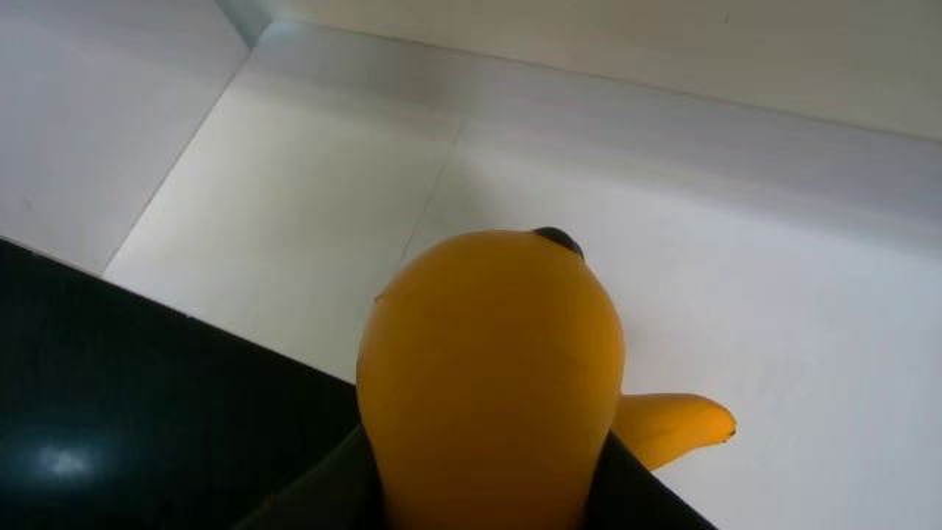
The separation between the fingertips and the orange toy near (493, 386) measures 30 mm.
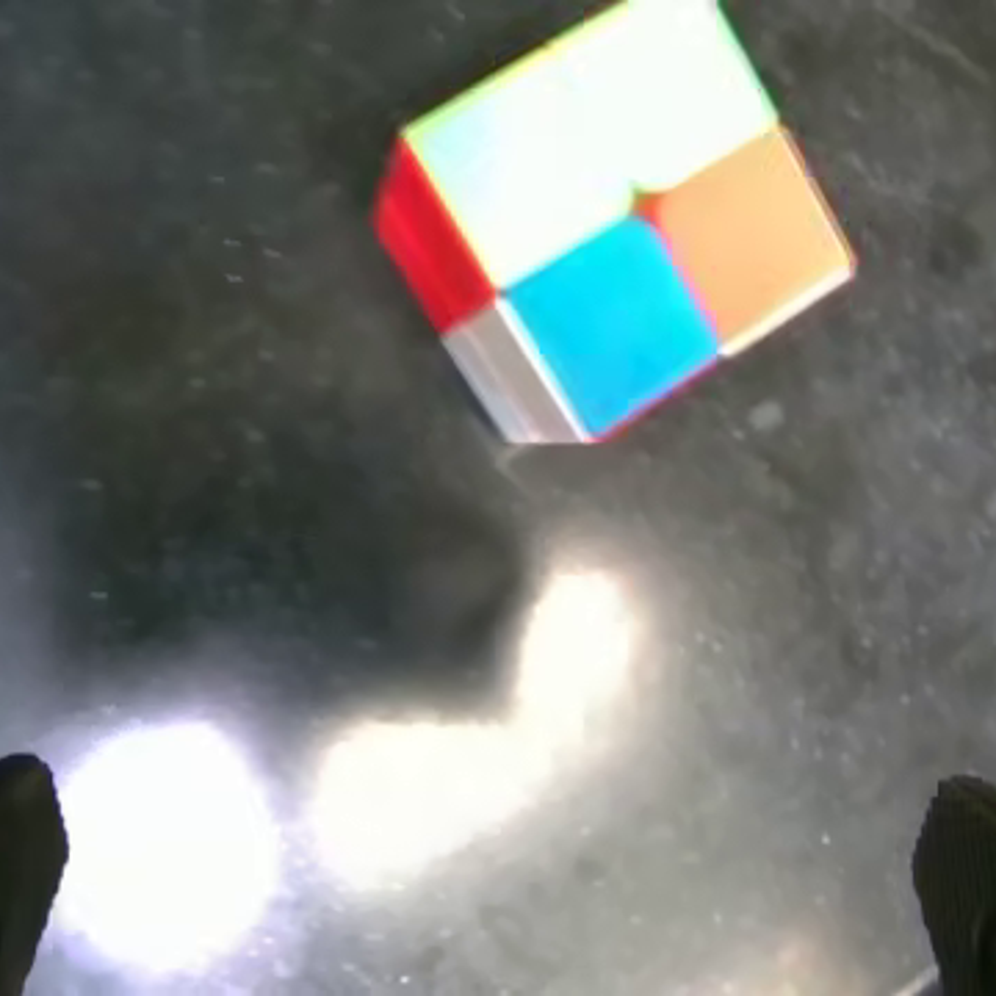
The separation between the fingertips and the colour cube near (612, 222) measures 76 mm.
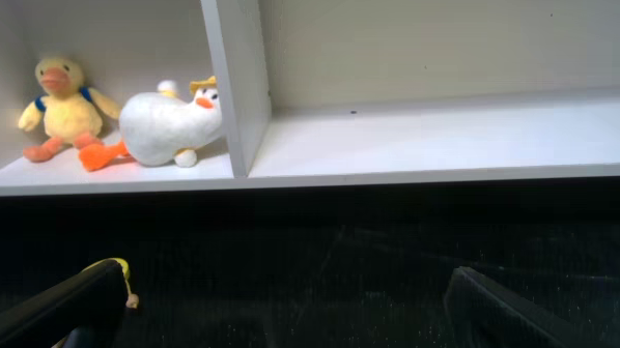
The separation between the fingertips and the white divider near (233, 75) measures 238 mm.
